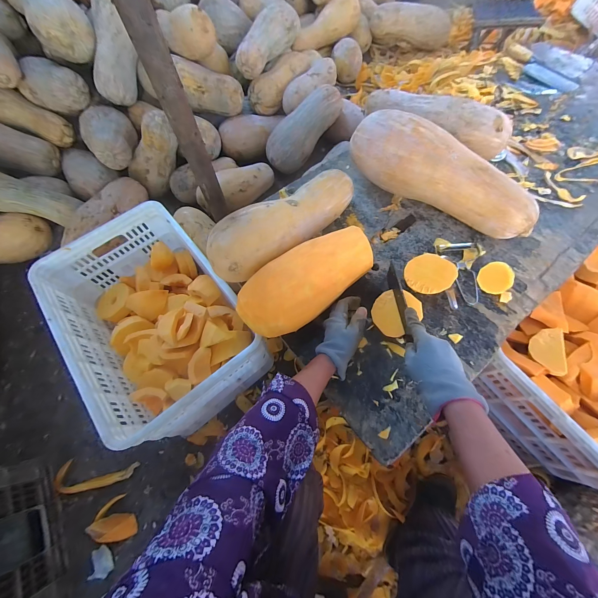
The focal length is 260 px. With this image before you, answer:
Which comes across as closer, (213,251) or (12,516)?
(213,251)

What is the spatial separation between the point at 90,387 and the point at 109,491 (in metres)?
0.37

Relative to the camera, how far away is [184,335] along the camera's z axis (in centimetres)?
64.6

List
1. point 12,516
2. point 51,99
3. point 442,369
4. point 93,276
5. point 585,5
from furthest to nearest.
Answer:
point 585,5
point 51,99
point 93,276
point 12,516
point 442,369

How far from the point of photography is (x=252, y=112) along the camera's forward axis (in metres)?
1.11

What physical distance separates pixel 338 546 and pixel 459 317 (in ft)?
2.00

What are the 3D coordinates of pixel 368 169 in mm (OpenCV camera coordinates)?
(158, -295, 594)

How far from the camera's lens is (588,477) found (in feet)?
1.64

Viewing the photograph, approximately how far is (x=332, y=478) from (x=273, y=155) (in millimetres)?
1104

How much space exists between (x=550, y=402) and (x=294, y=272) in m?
0.52

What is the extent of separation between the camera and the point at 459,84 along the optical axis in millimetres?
786

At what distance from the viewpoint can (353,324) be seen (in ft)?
1.47

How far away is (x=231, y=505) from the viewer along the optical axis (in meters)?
0.23

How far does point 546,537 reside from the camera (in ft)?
0.71

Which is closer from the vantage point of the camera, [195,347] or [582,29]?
[195,347]

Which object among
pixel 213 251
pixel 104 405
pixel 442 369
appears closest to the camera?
pixel 442 369

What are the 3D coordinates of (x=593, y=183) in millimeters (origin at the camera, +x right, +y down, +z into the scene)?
(730, -286, 645)

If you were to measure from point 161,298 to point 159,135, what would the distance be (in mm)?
573

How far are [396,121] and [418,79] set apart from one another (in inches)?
32.34

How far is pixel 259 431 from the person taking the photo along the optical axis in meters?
0.31

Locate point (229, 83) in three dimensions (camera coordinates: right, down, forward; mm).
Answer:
(-254, -790, 953)

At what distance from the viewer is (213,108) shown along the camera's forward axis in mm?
1005

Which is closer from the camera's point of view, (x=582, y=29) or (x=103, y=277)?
(x=103, y=277)
